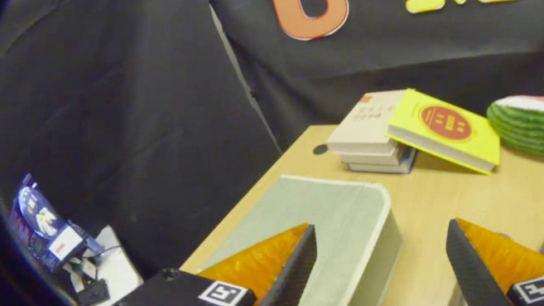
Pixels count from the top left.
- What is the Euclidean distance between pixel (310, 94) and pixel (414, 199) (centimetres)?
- About 62.8 centimetres.
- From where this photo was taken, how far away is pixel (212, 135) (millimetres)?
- About 1163 millimetres.
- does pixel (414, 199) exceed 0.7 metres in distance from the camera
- No.
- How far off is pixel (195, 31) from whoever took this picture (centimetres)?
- About 102.5 centimetres.
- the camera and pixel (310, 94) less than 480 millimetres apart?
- No.
